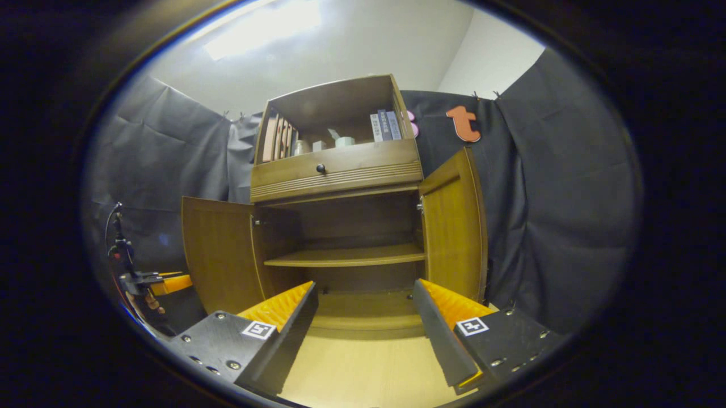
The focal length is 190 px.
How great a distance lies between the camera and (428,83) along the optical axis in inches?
72.72

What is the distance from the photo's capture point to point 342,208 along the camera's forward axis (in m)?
0.859

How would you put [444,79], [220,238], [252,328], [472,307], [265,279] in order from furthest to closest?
[444,79], [265,279], [220,238], [472,307], [252,328]

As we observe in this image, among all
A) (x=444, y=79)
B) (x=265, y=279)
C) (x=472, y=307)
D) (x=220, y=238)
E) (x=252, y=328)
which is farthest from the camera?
(x=444, y=79)

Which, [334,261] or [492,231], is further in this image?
[492,231]

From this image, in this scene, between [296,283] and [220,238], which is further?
[296,283]

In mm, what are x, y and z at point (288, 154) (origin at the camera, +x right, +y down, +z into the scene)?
(-406, -329, 878)

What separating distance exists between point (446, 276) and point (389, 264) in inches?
21.03

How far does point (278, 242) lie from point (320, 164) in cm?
39.7

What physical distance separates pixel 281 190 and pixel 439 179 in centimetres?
45.2

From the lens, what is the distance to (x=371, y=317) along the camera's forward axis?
1.866 feet

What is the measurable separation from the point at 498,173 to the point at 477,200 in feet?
2.852

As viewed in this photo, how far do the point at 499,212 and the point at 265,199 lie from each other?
1.070m

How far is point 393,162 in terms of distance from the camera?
0.485 meters

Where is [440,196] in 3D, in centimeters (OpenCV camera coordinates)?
(14.4, -2.6, 32.3)

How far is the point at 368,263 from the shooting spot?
19.72 inches

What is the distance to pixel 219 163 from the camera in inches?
32.05

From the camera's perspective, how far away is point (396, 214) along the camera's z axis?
81.6 centimetres

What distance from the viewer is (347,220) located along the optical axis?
2.798ft

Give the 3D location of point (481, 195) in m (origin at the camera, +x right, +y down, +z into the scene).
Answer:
(0.142, -0.018, 0.188)

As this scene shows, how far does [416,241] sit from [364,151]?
442 mm

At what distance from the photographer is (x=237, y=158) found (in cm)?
90.6
